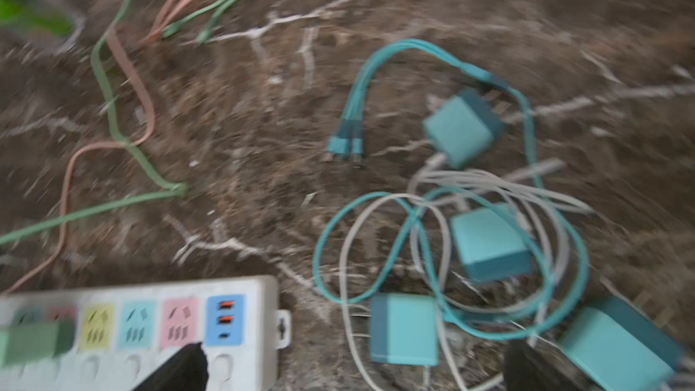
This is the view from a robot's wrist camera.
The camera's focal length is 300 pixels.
How far do the arm's fingertips sit from the free yellow socket at (97, 314) (m)? Use a full sentence. Right now, the free yellow socket at (97, 314) is 0.284 meters from the gripper tips.
does the gripper need to shift left to line up with the white power strip at (136, 324) yes
How much more must the gripper move forward for its fingers to be level with the white power strip at (136, 324) (m)? Use a full sentence. The white power strip at (136, 324) lies ahead of the gripper tips, along the gripper axis, by 0.112 meters.
